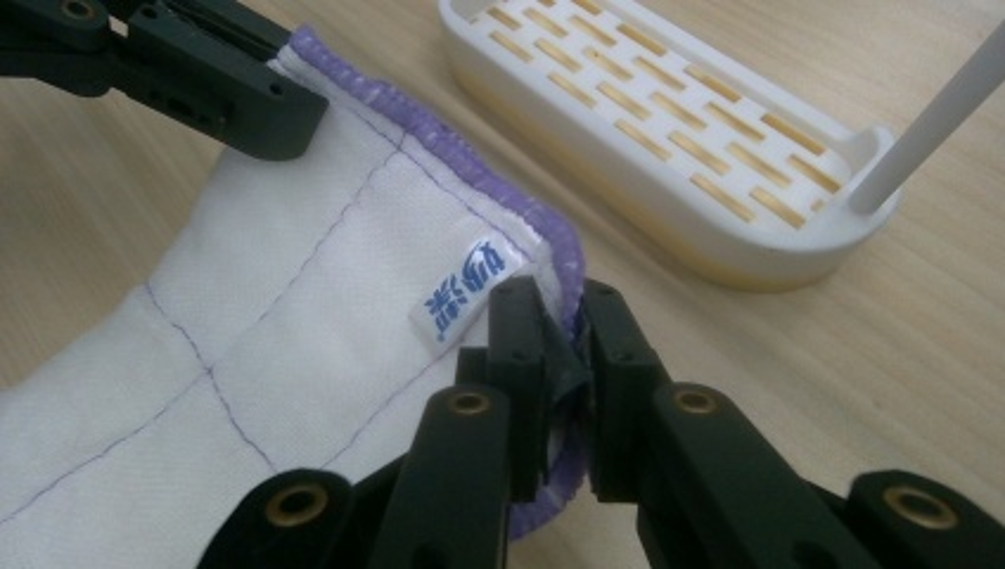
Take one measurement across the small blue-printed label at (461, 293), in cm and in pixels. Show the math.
True span ~ 2.3 cm
Endpoints: (428, 330), (507, 245)
Span in the image = sqrt((507 - 428)**2 + (330 - 245)**2) = 116 px
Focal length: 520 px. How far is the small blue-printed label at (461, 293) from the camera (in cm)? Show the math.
Distance from the camera = focal length * true span / span in the image = 520 * 2.3 / 116 = 10.3 cm
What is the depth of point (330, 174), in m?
0.120
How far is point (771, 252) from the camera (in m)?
0.133
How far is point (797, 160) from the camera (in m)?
0.158
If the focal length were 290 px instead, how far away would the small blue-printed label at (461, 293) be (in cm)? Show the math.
Distance from the camera = focal length * true span / span in the image = 290 * 2.3 / 116 = 5.8 cm
